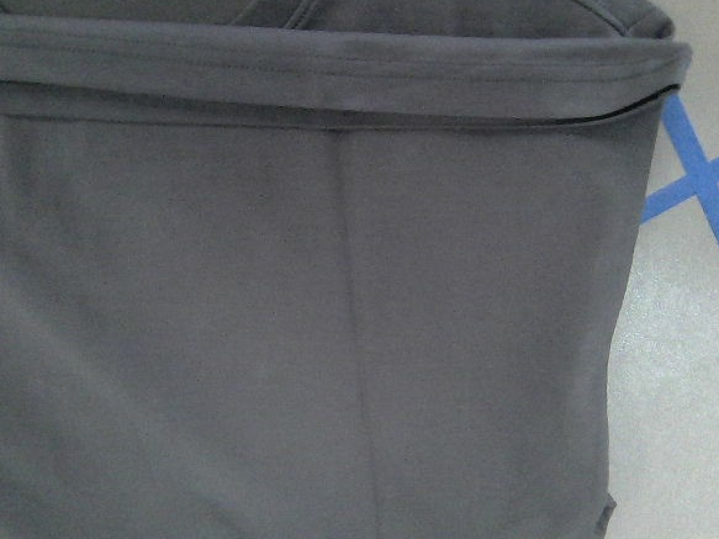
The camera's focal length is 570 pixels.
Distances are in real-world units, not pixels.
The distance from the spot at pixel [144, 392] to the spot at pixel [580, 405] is 8.5 inches.
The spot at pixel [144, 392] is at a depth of 11.3 inches.
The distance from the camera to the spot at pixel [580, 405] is 11.0 inches.
